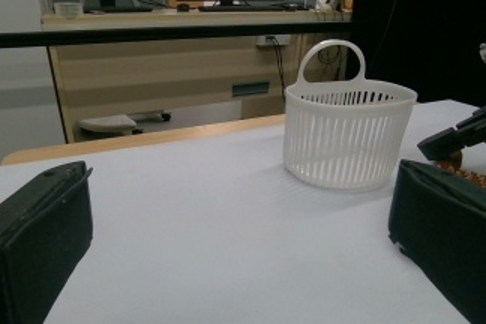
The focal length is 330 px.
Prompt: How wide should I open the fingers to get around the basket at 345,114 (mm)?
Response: Around 119 millimeters

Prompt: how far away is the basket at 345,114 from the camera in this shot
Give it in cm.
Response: Around 29.8 centimeters

